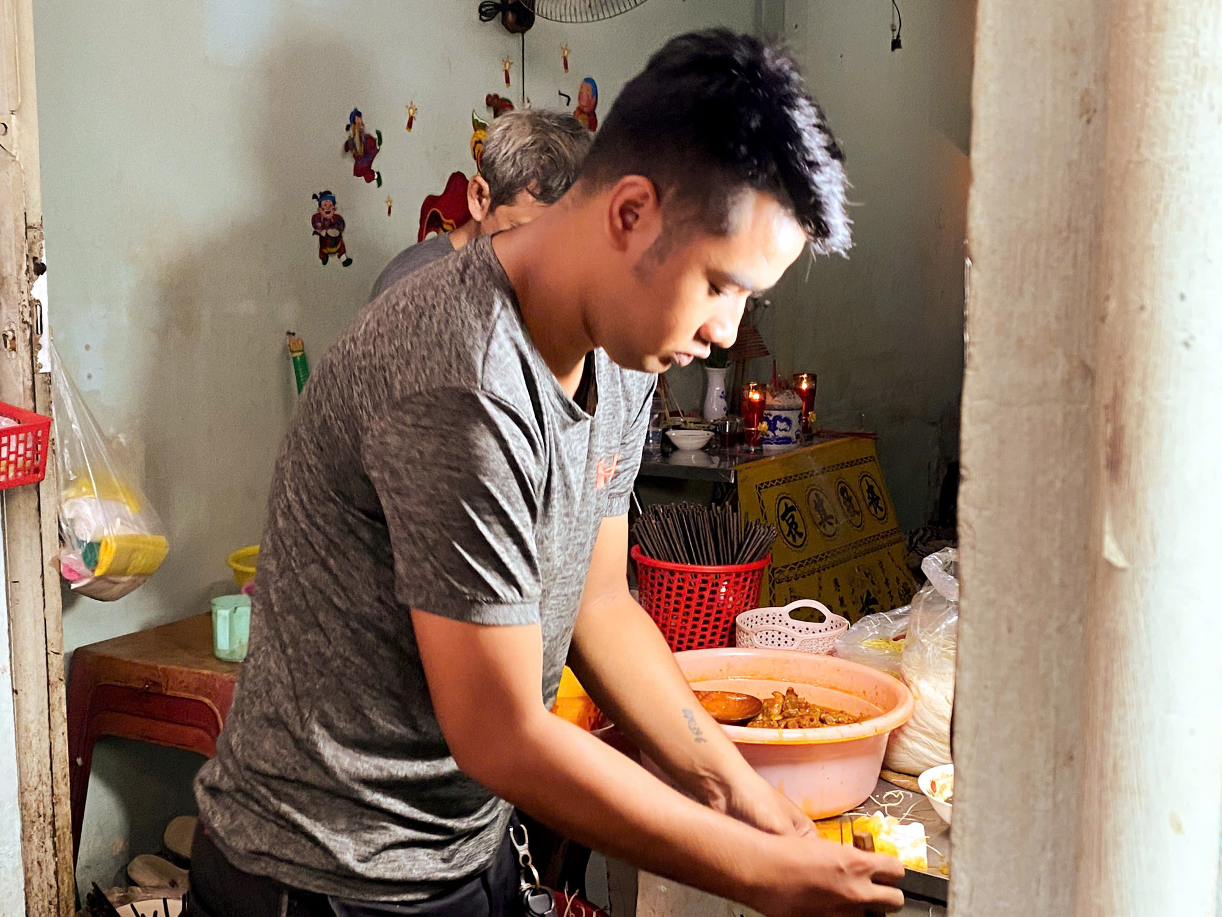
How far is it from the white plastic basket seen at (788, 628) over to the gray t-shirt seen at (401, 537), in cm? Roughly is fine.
approx. 87 centimeters
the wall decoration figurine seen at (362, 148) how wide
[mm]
approx. 75 millimeters
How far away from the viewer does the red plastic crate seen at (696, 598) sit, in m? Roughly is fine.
approx. 2.69 meters
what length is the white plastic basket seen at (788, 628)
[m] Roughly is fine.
approx. 0.16 meters
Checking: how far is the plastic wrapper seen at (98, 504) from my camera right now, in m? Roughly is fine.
approx. 2.82 meters
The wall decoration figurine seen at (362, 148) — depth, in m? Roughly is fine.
approx. 3.57 meters
